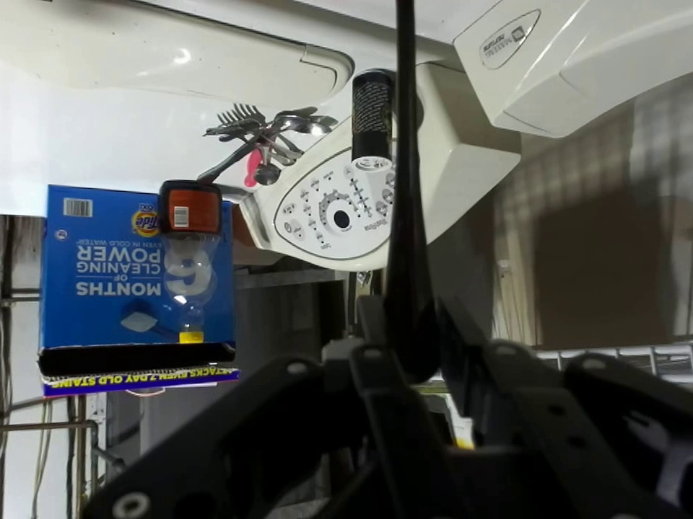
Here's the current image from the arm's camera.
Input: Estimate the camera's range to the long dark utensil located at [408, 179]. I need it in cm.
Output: That's 16 centimeters.
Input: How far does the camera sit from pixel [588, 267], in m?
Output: 0.80 meters.
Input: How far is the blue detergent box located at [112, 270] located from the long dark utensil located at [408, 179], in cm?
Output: Around 76 centimeters.
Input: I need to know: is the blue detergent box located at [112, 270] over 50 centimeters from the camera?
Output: yep
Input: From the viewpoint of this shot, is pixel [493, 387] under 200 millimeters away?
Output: yep
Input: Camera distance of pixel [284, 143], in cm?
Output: It's roughly 69 centimeters from the lens.
